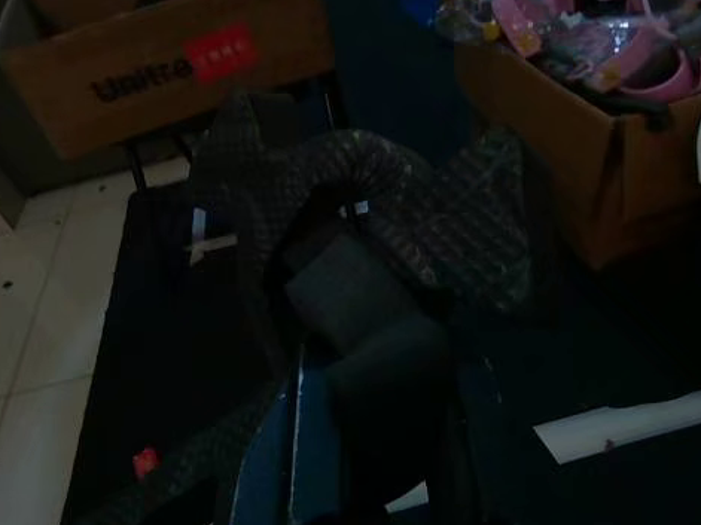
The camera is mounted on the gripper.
Find the depth of the point at (613, 122). Give it in centimeters.
78.2 centimetres
what is distance of the point at (347, 381) to the camera
Give it in centimeters.
8.1 centimetres
What distance separates the point at (119, 513) from the point at (122, 301)? Give it in centimeters.
121.7 centimetres
